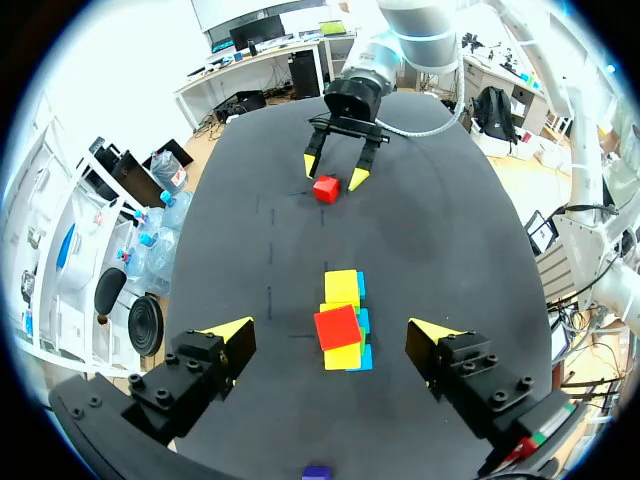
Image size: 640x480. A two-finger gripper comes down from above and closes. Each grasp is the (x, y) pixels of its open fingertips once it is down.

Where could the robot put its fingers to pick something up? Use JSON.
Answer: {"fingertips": [[322, 206], [340, 183]]}

